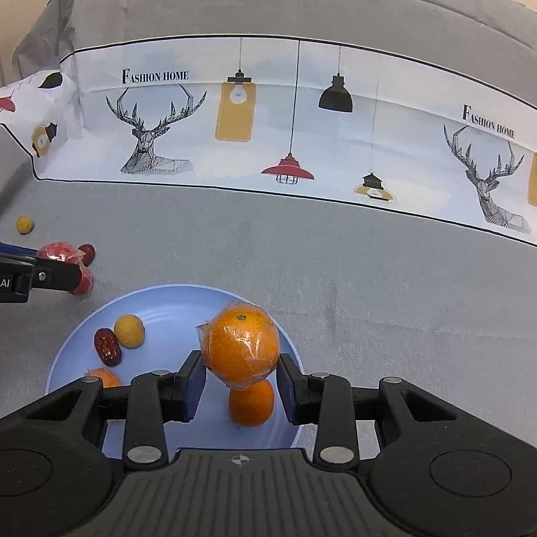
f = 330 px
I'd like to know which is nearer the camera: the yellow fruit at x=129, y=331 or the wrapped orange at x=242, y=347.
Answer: the wrapped orange
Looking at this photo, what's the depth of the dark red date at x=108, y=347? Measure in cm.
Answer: 25.3 centimeters
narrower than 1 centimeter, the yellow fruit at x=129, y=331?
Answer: no
